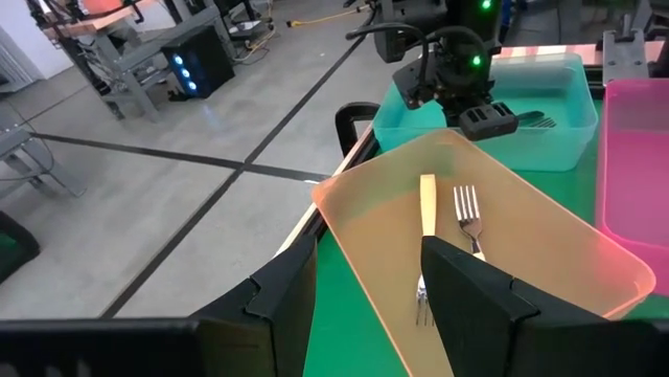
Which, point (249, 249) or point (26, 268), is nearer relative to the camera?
point (249, 249)

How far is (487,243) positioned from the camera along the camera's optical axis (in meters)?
0.35

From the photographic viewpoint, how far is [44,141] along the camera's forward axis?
10.771 ft

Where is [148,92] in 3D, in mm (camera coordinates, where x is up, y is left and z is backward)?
(988, 1887, -3350)

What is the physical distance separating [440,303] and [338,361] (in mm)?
250

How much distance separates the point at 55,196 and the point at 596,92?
10.200 ft

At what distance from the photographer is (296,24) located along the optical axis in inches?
157.99

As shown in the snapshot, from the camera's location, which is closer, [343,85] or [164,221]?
[164,221]

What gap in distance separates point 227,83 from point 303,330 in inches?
136.30

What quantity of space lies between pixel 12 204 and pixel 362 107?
3.14m

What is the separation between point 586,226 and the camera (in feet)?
0.88

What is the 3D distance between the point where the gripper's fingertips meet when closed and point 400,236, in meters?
0.29

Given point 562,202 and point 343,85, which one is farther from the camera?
point 343,85

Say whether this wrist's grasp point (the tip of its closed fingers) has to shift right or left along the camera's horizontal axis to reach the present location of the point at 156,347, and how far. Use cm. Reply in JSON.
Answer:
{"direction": "left", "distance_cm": 3.0}

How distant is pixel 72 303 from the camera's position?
1.64 m

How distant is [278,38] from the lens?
3.79 metres

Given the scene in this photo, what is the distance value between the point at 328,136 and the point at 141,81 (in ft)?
6.39

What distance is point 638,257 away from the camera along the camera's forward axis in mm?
259

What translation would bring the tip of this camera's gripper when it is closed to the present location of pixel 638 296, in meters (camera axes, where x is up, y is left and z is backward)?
(-0.052, -0.192, -0.116)

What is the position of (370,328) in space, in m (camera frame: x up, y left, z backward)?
(-0.130, -0.031, -0.321)

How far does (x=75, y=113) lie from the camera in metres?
3.62

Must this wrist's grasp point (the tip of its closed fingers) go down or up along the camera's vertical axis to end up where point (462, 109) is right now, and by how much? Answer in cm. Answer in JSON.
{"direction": "up", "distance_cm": 10.9}

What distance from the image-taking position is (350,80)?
8.708ft

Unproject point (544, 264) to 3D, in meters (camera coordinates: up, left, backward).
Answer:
(-0.069, -0.197, -0.321)

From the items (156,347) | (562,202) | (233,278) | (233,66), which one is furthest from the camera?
(233,66)

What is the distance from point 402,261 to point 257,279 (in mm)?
308

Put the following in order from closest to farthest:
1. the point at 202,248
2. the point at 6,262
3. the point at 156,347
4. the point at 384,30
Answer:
the point at 156,347 < the point at 384,30 < the point at 202,248 < the point at 6,262
